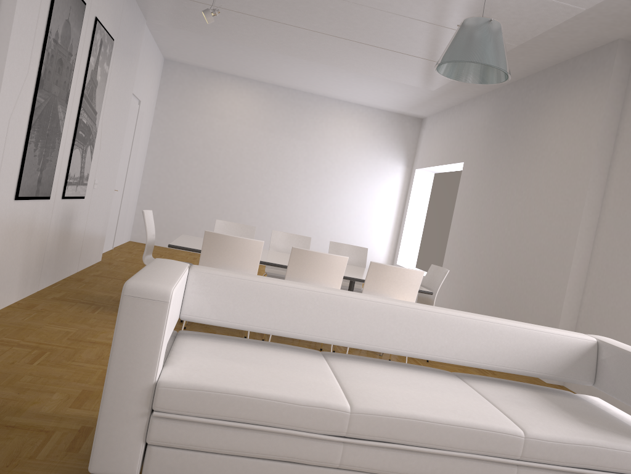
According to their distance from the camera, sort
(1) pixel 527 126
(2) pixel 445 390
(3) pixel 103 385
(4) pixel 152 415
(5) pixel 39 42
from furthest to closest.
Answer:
(1) pixel 527 126
(5) pixel 39 42
(3) pixel 103 385
(2) pixel 445 390
(4) pixel 152 415

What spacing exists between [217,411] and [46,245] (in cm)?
376

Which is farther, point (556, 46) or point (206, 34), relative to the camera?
point (206, 34)

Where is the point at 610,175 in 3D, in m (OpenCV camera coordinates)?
(2.93, -0.50, 5.43)

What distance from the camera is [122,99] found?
694 centimetres

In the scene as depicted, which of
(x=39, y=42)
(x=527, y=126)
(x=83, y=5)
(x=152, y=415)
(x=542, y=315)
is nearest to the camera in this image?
(x=152, y=415)

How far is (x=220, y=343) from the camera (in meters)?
2.65

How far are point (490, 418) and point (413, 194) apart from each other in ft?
28.9

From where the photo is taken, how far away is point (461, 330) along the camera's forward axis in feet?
9.41

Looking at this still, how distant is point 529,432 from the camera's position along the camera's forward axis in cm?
227

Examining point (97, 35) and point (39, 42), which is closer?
point (39, 42)

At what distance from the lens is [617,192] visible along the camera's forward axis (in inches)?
208

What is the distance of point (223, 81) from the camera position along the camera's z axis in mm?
10499

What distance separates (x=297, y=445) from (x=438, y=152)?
8.31 meters

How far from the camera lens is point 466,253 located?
25.9ft

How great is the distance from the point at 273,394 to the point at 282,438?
0.58 ft

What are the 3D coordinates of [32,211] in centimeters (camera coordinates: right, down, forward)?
(-237, -12, 459)

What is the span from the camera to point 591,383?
297cm

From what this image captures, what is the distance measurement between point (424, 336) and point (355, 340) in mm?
368

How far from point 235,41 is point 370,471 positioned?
6542 mm

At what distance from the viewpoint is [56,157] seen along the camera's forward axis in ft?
16.0

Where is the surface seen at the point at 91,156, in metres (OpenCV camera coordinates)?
(-2.45, -0.75, 5.97)
